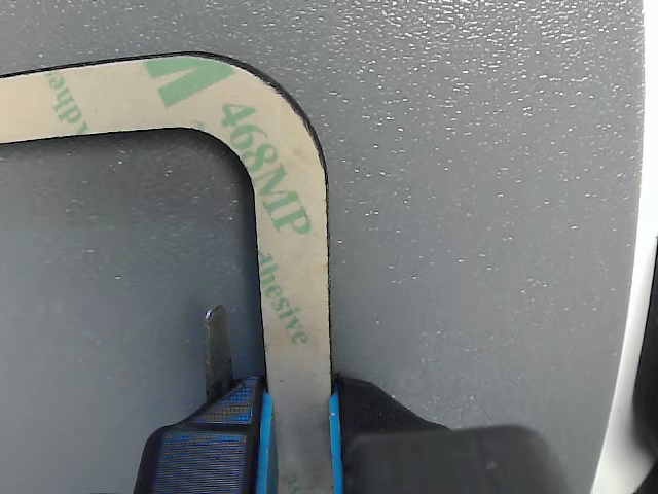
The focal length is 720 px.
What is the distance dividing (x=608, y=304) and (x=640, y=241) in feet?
0.046

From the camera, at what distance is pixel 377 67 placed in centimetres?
10.8

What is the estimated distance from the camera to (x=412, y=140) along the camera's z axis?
0.113 metres

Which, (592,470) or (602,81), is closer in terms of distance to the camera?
(602,81)

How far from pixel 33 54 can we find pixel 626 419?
0.458ft

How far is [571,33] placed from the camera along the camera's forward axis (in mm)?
105

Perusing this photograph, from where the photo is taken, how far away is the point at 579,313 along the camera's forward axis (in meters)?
0.129

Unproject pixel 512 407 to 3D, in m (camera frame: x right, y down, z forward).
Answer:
(0.035, 0.029, 0.138)

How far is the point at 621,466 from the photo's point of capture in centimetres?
14.7

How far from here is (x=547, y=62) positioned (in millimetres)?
107

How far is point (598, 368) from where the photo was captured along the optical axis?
0.135m

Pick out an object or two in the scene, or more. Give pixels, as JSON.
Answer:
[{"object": "thin metal blade", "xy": [216, 345]}]

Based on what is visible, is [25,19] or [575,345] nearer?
[25,19]

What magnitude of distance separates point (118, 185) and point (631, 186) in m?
0.090

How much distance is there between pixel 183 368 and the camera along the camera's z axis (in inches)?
5.17

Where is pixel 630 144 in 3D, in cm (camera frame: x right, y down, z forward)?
(5.1, -2.1, 11.4)

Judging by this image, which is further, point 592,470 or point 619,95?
point 592,470
